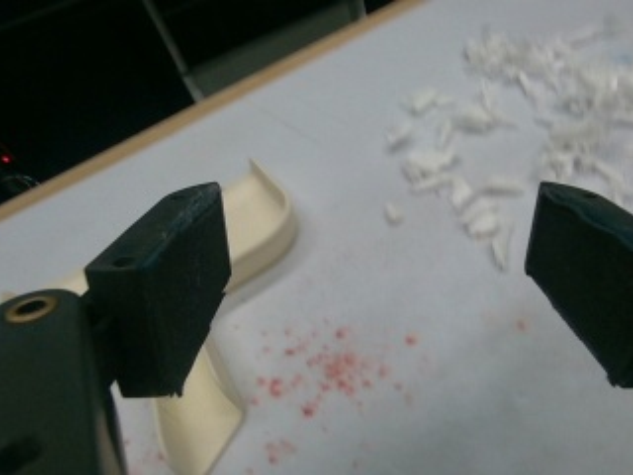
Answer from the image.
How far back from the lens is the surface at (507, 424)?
0.14 m

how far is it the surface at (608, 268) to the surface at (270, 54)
1.81 m

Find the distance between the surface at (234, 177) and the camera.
0.32 m

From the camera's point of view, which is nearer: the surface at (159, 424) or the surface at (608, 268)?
the surface at (608, 268)

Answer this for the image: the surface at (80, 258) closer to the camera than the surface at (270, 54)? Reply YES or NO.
YES

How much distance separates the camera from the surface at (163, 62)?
1.55 m

